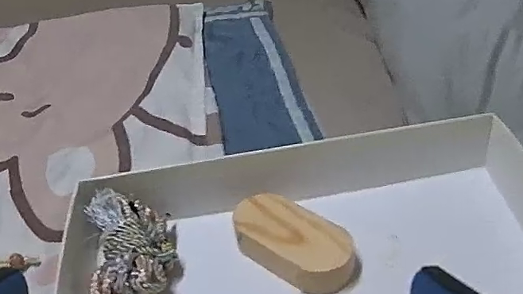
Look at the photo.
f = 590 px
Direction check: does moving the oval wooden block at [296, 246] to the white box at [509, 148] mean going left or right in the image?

right

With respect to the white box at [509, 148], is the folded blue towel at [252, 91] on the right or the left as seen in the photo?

left

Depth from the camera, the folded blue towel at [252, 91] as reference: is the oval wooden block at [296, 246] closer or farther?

closer

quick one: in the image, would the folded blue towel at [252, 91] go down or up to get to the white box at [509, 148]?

down

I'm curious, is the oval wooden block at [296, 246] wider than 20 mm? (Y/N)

Y

